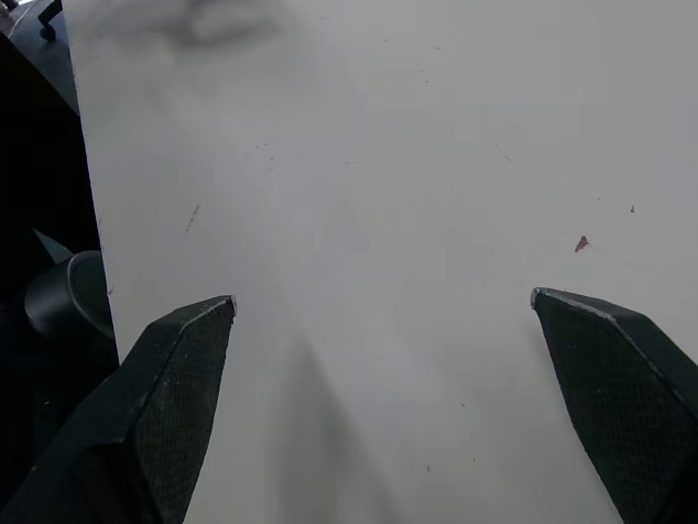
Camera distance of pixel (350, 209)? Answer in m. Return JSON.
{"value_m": 0.174}

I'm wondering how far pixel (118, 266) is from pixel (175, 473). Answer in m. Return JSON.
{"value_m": 0.146}

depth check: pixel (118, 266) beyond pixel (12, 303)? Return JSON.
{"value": false}

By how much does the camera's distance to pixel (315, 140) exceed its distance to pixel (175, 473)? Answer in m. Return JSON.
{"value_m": 0.132}

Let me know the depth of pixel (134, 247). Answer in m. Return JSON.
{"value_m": 0.193}

